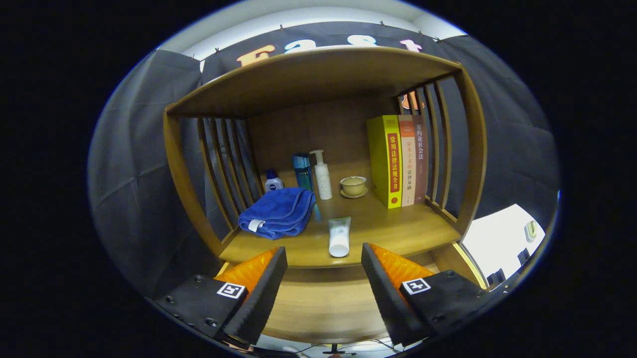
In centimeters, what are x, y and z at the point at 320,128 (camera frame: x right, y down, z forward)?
(-1.0, -22.8, 53.2)

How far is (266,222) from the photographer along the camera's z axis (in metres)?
0.384

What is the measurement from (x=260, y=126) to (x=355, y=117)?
1.140 feet

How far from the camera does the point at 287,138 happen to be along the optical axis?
0.557m

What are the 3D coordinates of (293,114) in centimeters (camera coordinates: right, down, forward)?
(-10.4, -28.9, 51.8)

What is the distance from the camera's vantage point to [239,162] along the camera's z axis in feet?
1.643

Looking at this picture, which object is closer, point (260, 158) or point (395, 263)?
point (395, 263)

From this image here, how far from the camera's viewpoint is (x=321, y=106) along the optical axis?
19.69 inches

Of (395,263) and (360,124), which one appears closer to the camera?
(395,263)

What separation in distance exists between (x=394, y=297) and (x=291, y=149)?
0.575m

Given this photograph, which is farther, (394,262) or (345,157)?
(345,157)

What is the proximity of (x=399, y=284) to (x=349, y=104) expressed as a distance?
22.47 inches

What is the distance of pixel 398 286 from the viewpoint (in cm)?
7.2

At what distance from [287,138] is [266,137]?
8.6 centimetres

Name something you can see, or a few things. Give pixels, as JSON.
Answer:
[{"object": "wooden countertop", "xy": [398, 231]}, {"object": "white squeeze tube", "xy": [339, 237]}, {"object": "folded blue towel", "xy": [277, 213]}]

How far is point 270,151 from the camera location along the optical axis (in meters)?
0.581

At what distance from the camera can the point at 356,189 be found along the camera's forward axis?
548 mm

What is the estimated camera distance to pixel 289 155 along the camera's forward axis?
57.9 centimetres
